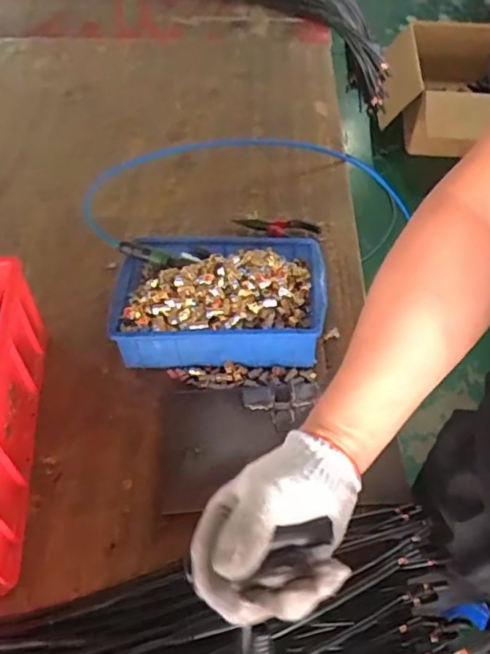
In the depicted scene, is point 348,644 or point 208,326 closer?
point 348,644

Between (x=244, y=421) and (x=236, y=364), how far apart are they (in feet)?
0.309

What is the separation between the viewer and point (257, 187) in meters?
1.082

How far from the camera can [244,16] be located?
1.651 metres

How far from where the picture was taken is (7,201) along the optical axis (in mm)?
1122

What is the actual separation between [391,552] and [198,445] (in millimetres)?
261

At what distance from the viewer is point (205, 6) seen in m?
1.719

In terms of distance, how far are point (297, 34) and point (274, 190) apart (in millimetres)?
764

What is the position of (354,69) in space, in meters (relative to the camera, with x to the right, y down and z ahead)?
(0.402, -0.940, 2.033)

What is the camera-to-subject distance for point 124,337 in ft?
2.449

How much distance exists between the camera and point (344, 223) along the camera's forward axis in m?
1.002

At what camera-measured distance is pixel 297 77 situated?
1488 millimetres

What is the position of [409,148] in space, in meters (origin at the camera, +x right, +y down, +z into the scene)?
(0.745, -0.806, 2.506)

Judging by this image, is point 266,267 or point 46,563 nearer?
point 46,563

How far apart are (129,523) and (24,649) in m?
0.167

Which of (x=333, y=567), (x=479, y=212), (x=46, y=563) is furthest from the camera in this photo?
(x=46, y=563)

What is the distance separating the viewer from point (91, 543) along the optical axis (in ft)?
2.109

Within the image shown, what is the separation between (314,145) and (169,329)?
1.990 ft

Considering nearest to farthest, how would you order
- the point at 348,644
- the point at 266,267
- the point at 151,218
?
the point at 348,644, the point at 266,267, the point at 151,218

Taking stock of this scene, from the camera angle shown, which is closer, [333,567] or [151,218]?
[333,567]

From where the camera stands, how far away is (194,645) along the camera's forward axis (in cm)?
51.1

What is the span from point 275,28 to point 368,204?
70.5cm

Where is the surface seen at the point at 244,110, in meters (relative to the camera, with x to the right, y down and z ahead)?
(-0.002, -0.535, 1.373)
